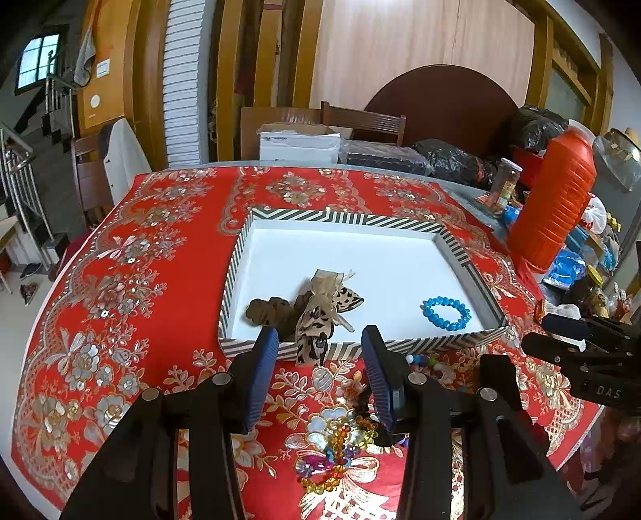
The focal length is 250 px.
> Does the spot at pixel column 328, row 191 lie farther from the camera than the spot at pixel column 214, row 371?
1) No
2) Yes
2)
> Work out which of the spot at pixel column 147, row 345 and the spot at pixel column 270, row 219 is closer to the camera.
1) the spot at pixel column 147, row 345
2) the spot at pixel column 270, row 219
1)
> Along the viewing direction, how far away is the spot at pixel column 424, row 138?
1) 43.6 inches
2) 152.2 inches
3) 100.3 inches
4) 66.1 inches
1)
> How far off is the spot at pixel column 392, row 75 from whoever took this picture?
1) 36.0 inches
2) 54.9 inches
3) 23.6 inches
1)
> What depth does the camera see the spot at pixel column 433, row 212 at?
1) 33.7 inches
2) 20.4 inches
2)
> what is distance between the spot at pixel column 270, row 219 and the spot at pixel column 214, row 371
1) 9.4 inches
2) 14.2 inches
1)
